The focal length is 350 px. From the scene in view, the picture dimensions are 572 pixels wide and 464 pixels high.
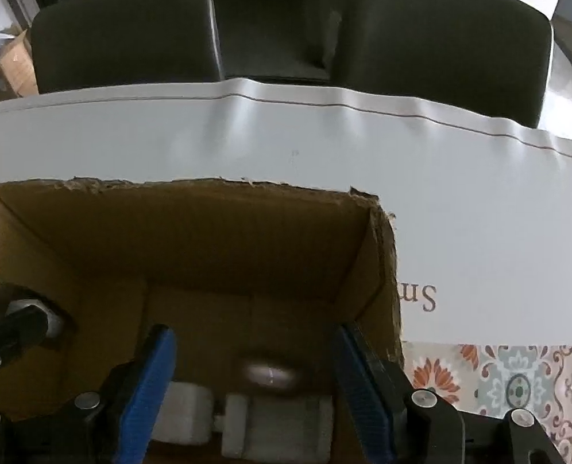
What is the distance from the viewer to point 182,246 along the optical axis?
209 mm

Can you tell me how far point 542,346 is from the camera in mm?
257

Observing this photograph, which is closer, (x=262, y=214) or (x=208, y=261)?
(x=262, y=214)

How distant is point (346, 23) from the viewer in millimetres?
507

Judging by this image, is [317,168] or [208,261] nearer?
[208,261]

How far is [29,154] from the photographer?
0.383 metres

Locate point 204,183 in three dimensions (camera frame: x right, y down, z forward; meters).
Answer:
(-0.037, -0.023, 0.159)

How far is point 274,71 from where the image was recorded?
4.931ft

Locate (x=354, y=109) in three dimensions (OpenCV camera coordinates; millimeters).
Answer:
(82, -144, 395)

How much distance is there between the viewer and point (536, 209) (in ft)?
1.076

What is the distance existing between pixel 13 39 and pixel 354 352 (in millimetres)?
1802

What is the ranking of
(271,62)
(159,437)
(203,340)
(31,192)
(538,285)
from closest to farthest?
(31,192) → (159,437) → (203,340) → (538,285) → (271,62)

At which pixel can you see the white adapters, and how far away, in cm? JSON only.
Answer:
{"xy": [277, 426], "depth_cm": 21.4}

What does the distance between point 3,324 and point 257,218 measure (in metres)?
0.125

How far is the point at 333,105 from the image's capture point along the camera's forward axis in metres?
0.398

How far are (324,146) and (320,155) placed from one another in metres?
0.014

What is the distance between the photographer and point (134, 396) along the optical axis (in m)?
0.075

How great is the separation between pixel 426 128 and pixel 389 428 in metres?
0.380
